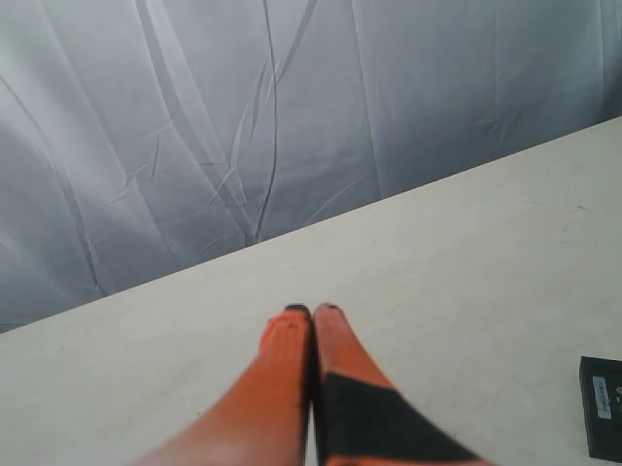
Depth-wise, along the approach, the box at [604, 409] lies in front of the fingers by 20.6 cm.
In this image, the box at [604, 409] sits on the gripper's right.
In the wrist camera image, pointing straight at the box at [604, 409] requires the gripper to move down.
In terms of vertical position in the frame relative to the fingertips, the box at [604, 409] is further down.
